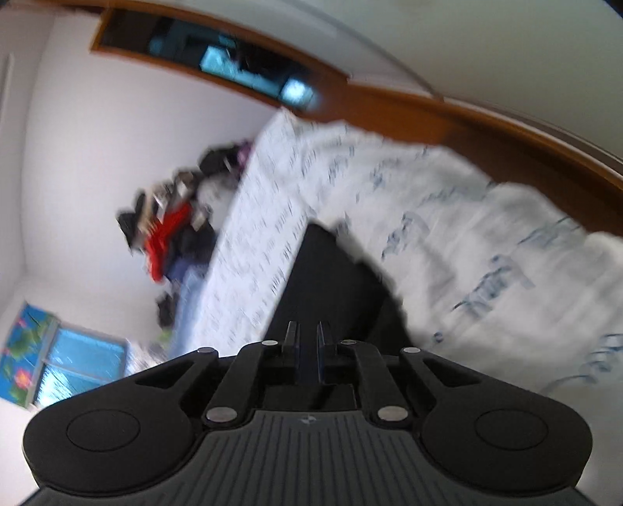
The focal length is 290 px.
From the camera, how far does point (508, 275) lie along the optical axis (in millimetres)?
100

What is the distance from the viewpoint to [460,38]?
0.953 feet

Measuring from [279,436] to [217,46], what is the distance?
157.63 inches

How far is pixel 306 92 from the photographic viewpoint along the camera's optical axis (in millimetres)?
2272

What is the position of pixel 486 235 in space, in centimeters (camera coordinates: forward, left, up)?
(12.2, -8.4, 1.3)

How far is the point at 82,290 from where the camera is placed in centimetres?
272.2

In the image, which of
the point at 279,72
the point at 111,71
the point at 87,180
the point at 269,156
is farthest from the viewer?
the point at 279,72

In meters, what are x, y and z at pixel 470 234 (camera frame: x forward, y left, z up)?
(0.130, -0.080, 0.014)

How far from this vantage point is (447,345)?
0.121 meters

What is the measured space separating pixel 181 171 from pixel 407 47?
7.613 feet

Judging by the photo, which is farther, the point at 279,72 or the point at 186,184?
the point at 279,72

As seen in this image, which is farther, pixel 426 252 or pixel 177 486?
pixel 426 252

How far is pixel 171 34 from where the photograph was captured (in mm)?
2483

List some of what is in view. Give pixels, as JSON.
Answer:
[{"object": "window", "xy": [78, 358]}]

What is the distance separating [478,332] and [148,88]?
2.719 metres

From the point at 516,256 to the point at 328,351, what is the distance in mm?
88

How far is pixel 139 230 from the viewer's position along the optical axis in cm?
214.5

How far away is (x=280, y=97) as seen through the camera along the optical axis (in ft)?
7.997
